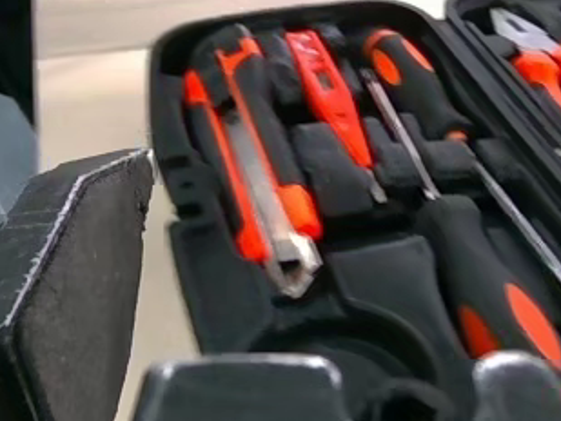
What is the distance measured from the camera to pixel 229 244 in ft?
0.817

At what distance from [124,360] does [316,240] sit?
17.7cm

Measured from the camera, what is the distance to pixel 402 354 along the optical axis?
21.8 cm

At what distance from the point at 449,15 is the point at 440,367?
0.206 metres

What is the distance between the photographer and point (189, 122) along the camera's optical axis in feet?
1.001

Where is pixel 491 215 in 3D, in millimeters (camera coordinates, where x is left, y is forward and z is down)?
(-78, 260, 1)

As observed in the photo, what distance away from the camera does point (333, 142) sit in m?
0.287

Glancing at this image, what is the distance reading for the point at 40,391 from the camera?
2.54 inches

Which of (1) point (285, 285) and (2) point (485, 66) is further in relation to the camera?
(2) point (485, 66)

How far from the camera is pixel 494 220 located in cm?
25.9

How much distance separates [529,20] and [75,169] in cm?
33.1

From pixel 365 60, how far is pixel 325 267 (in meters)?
0.140

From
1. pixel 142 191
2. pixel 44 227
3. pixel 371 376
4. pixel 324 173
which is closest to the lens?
pixel 44 227

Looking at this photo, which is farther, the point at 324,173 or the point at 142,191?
the point at 324,173

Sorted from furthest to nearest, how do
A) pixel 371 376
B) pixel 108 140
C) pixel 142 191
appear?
1. pixel 108 140
2. pixel 371 376
3. pixel 142 191

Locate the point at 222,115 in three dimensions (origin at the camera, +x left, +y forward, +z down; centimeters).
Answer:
(2.4, 30.3, -4.1)

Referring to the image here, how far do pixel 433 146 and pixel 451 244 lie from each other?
0.055 metres

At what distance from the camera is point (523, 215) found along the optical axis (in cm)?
26.4

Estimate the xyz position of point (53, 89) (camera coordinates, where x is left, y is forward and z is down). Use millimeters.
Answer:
(111, 358, -60)

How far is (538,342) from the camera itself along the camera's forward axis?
0.209m

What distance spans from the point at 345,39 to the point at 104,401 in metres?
0.298

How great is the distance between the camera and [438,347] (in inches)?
8.40

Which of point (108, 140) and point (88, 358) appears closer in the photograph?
point (88, 358)
